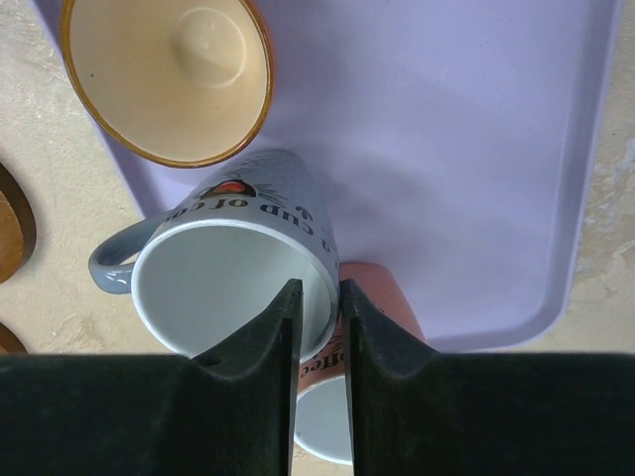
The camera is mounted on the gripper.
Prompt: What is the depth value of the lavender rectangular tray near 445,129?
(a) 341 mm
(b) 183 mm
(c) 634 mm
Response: b

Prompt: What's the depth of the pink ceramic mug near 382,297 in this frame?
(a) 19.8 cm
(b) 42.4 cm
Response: a

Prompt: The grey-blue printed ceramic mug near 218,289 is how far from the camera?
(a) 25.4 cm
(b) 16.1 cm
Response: b

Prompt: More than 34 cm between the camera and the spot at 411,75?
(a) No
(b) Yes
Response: a

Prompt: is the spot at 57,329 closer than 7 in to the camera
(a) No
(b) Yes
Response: a

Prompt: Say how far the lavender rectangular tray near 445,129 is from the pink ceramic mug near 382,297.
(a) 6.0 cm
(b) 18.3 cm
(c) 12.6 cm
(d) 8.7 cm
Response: d

